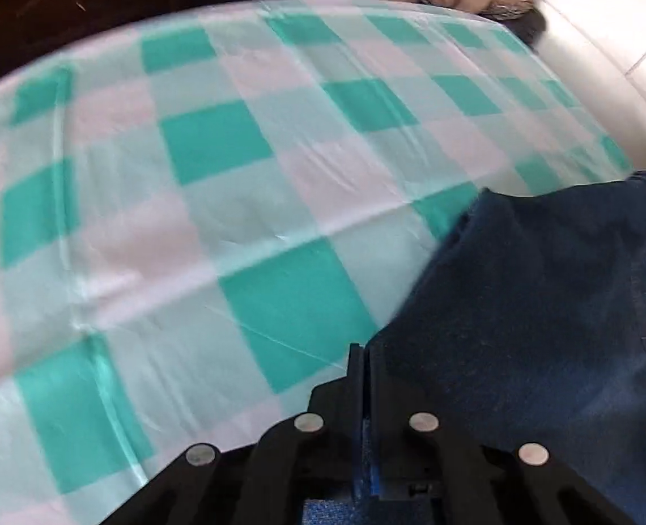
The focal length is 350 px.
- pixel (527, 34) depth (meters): 0.708
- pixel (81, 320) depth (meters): 0.120
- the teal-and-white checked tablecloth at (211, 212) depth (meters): 0.155
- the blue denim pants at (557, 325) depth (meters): 0.146
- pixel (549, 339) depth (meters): 0.141
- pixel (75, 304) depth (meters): 0.122
